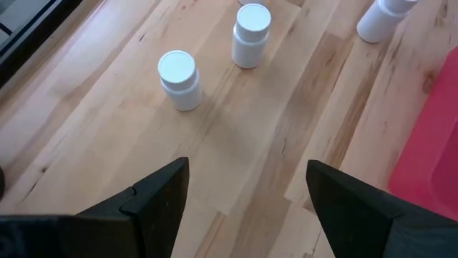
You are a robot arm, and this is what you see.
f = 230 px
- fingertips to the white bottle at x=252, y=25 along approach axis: 0.16 m
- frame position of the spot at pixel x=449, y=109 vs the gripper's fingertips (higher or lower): higher
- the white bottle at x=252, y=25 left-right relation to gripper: right
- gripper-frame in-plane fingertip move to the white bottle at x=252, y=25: right by 0.01 m, then up by 0.08 m
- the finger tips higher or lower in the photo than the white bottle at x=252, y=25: lower
